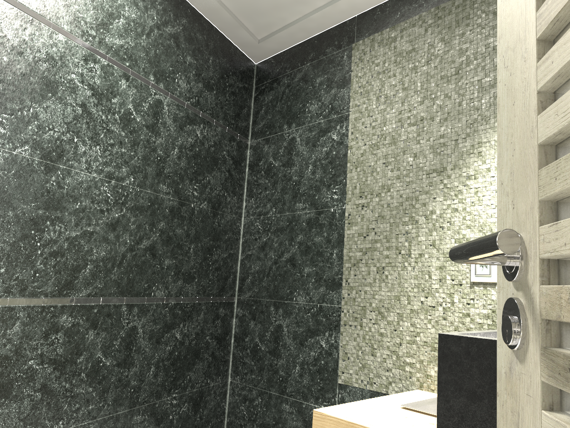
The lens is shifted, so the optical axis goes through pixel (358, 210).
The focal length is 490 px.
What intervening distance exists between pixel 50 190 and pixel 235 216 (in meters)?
1.43

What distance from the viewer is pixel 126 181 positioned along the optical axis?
241 centimetres

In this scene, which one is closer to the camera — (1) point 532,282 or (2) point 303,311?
(1) point 532,282

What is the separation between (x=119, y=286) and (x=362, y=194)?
4.28ft

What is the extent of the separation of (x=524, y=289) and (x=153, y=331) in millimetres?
2443

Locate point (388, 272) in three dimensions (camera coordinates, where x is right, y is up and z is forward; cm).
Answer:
(15, -32, 247)

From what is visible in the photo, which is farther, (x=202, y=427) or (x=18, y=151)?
(x=202, y=427)

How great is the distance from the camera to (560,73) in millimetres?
527

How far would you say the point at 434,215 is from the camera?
232cm

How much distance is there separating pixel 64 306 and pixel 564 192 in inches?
85.8

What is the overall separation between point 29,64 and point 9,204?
0.56 meters

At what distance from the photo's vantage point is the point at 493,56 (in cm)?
223

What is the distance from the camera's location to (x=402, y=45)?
8.63 feet

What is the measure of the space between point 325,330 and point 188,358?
85cm

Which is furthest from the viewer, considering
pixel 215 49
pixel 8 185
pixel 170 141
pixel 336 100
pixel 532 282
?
pixel 215 49

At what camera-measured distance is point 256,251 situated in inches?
129

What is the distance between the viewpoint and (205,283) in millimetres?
3029

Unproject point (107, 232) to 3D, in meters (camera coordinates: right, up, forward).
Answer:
(-1.18, -0.10, 2.29)

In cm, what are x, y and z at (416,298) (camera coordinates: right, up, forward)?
(28, -42, 232)

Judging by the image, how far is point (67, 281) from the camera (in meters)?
2.08

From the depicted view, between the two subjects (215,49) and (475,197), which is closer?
(475,197)

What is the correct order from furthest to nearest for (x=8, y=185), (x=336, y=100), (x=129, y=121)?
(x=336, y=100), (x=129, y=121), (x=8, y=185)

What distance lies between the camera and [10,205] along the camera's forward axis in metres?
1.84
